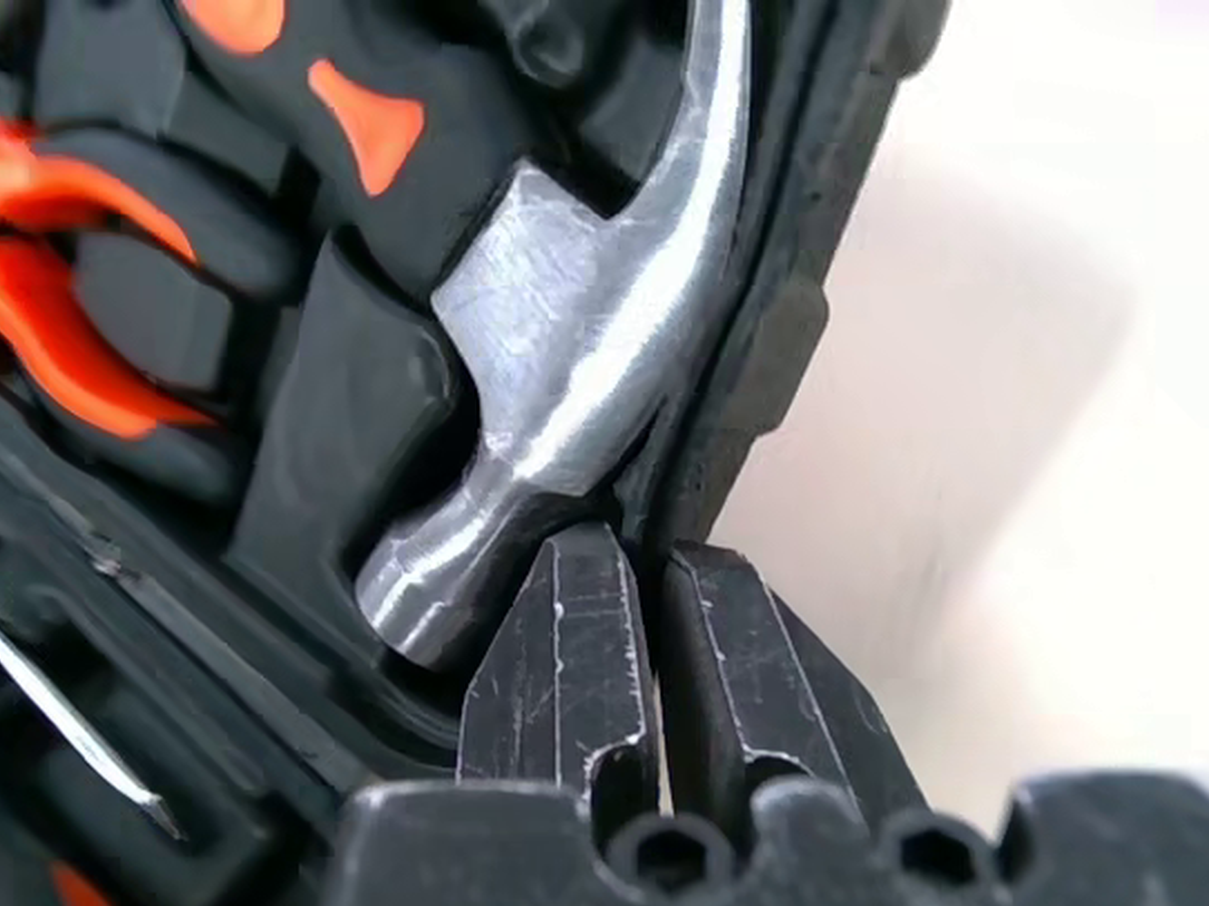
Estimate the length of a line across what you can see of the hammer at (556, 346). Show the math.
Real size ≈ 6.8 cm
Edges: (368, 624), (750, 61)
Apparent size = sqrt((750 - 368)^2 + (624 - 61)^2) = 680 px
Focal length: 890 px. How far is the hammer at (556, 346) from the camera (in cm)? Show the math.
Depth = focal length * real size / apparent size = 890 * 6.8 / 680 = 8.9 cm
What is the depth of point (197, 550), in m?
0.116
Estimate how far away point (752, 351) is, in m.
0.078
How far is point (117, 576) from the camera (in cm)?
11.9
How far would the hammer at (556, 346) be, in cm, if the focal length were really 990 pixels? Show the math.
Depth = focal length * real size / apparent size = 990 * 6.8 / 680 = 9.9 cm
